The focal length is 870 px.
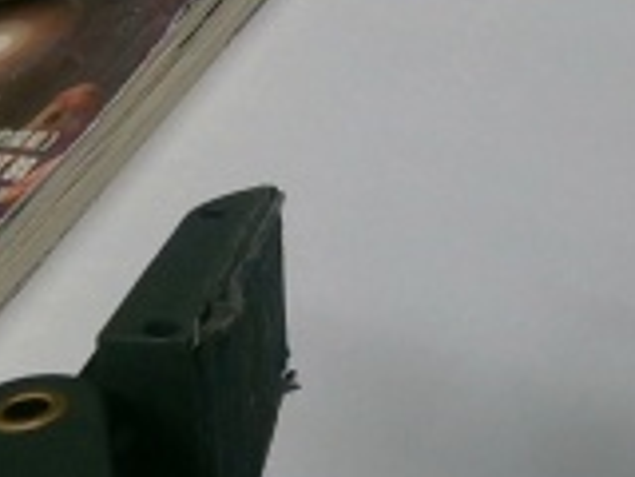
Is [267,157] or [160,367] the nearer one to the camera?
[160,367]

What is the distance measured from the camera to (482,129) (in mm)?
192

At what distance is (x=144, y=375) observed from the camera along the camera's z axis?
74 millimetres

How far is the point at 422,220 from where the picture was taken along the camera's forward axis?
0.179 metres

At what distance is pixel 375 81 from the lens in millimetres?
213

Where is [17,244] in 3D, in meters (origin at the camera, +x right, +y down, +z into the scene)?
(-0.063, 0.001, 0.192)

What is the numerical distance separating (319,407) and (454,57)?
0.100 m

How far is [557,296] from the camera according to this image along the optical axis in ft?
0.517

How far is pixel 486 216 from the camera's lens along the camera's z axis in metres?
0.175

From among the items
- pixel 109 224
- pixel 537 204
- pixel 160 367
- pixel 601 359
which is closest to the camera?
pixel 160 367

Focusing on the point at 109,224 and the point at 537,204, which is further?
the point at 109,224

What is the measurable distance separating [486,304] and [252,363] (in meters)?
0.082

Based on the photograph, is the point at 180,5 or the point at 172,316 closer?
the point at 172,316

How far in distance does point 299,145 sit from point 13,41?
3.80 inches

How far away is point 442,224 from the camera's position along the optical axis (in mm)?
177

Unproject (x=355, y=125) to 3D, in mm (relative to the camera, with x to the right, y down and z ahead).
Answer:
(10, -27, 204)

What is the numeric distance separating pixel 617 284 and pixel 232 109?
107mm

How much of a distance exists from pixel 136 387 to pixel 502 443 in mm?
84

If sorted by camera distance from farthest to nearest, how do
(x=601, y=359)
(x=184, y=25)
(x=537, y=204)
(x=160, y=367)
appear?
1. (x=184, y=25)
2. (x=537, y=204)
3. (x=601, y=359)
4. (x=160, y=367)

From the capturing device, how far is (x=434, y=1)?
0.230 meters

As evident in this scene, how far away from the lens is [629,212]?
0.166m

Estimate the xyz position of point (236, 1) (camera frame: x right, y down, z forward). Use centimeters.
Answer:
(-2.1, -6.4, 23.7)

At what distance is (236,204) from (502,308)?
0.245 feet
